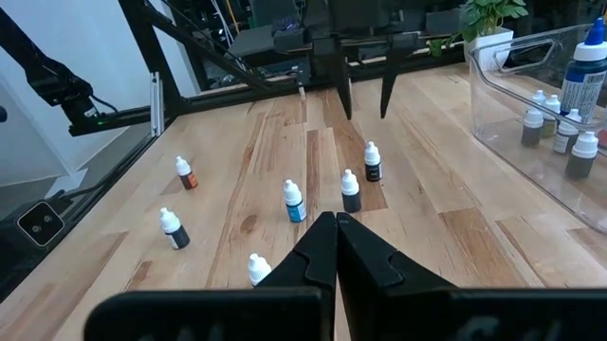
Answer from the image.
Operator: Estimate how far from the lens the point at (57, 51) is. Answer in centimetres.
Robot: 219.0 cm
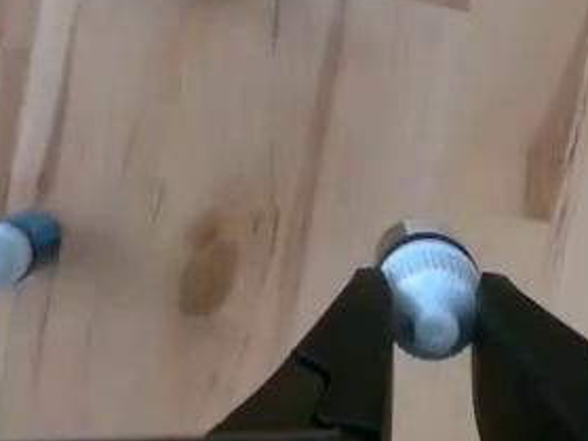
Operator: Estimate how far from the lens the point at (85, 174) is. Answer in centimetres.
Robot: 22.6 cm
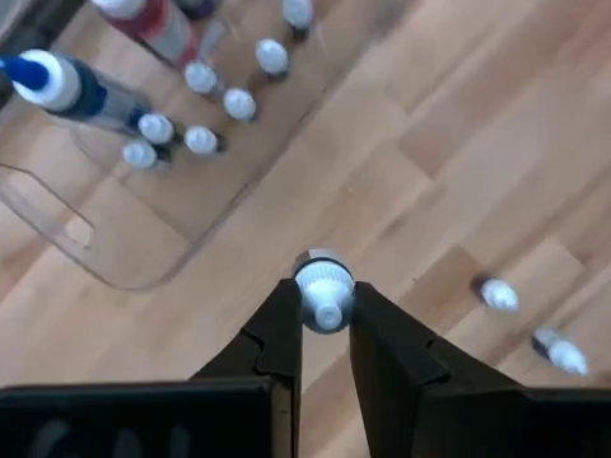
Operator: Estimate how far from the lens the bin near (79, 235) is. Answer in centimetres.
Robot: 31.8 cm
